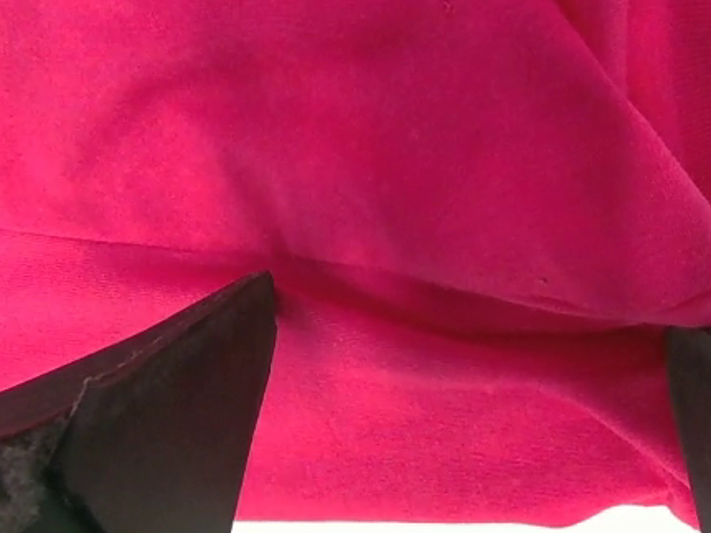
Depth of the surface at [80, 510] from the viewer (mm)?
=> Around 86 mm
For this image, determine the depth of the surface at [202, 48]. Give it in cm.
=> Around 13.5 cm
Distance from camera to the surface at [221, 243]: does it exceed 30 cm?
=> No
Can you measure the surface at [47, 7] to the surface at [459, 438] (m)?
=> Around 0.122 m
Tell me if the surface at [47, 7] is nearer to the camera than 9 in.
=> Yes
